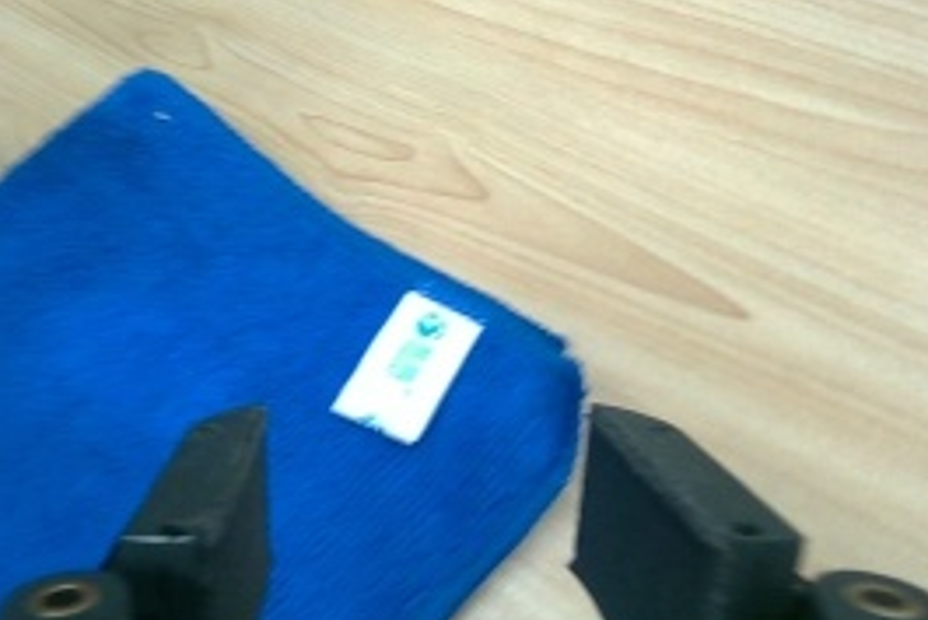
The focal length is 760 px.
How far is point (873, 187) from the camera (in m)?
0.198
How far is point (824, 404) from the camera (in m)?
0.170
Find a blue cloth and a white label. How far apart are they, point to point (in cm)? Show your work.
Blue cloth: at (145, 292), depth ~ 19.2 cm
White label: at (421, 341), depth ~ 17.5 cm
Difference across the image ~ 7.0 cm
Depth difference = 19.2 - 17.5 = 1.7 cm
Straight-line distance = sqrt(difference across the image**2 + depth difference**2) = sqrt(7.0**2 + 1.7**2) = 7.2 cm
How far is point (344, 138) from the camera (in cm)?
21.7
